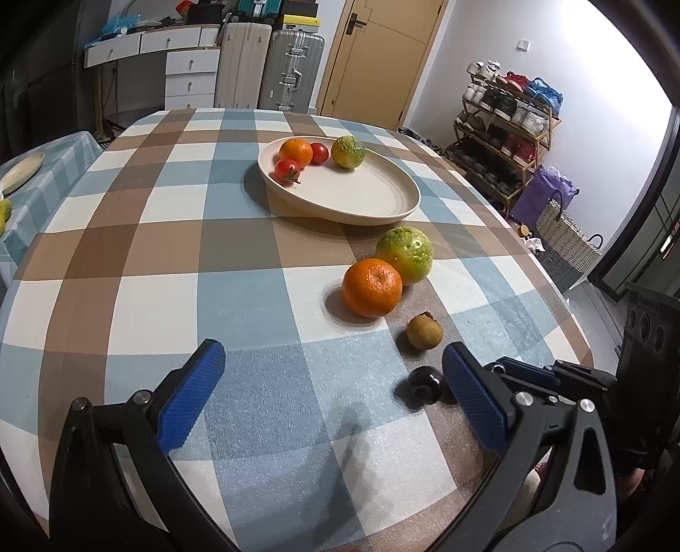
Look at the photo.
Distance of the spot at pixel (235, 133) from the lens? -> 37.1 cm from the camera.
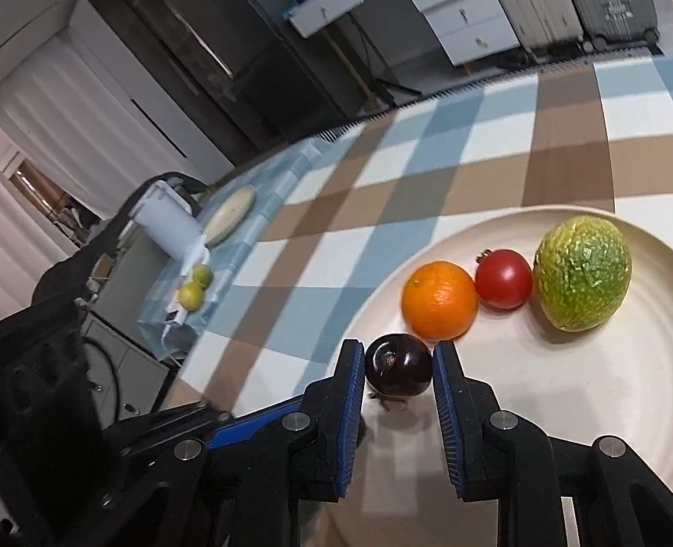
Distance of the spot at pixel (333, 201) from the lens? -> 39.6 cm from the camera.
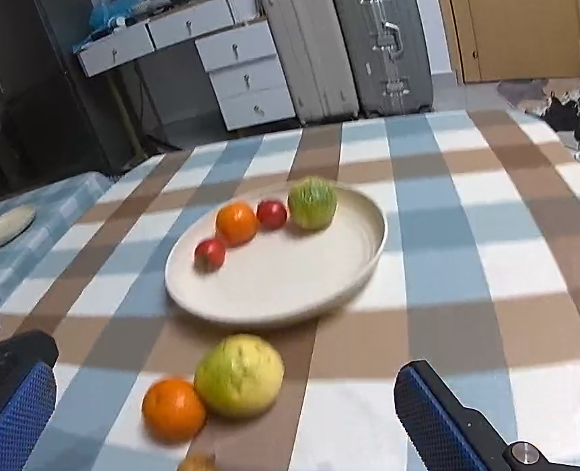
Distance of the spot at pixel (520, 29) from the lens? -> 183.7 cm from the camera.
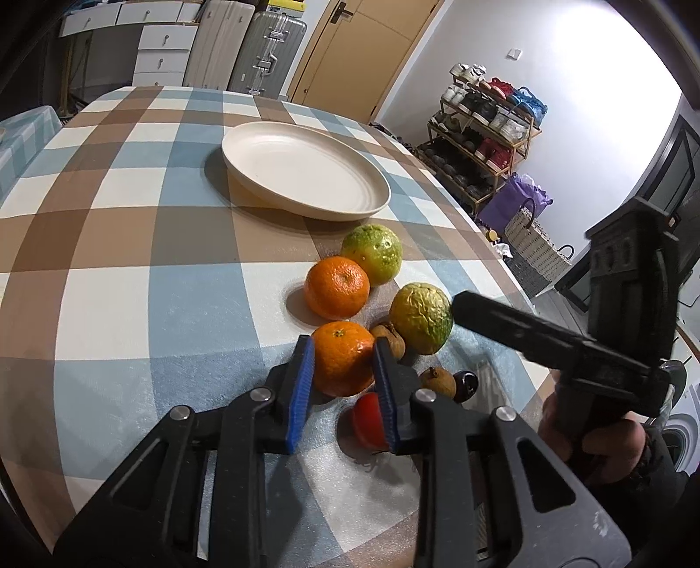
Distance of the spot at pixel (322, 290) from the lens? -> 16.1 cm from the camera.
